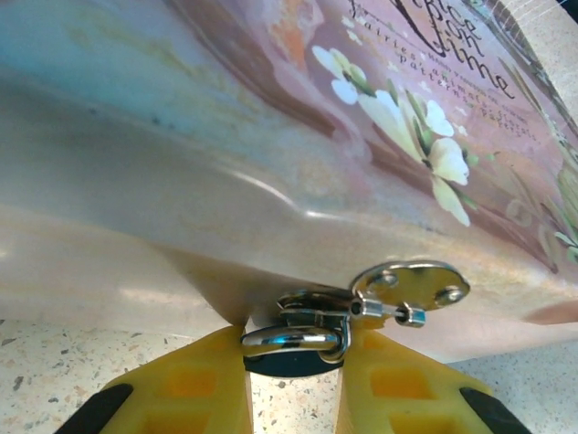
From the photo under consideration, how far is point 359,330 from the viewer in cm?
8.2

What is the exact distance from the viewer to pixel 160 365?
2.73 inches

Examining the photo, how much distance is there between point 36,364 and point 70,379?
0.012 metres

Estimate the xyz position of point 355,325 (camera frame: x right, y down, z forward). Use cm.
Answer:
(1.5, 2.5, 8.2)

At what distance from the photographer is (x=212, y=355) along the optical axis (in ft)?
0.240

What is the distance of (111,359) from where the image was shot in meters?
0.135

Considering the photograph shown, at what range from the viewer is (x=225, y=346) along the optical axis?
0.252 ft

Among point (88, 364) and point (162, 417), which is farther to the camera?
point (88, 364)

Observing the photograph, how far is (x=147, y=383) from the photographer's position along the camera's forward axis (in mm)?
63

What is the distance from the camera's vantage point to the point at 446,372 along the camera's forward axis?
6.7 centimetres

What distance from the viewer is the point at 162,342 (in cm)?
14.5

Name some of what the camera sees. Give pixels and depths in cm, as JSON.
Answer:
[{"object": "padlock", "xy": [291, 346], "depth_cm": 7.0}]

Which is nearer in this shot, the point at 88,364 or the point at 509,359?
the point at 88,364

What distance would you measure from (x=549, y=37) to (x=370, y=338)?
569 mm

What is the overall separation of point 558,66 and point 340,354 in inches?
22.18

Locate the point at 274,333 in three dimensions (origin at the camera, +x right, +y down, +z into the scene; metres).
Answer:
(-0.003, 0.023, 0.071)
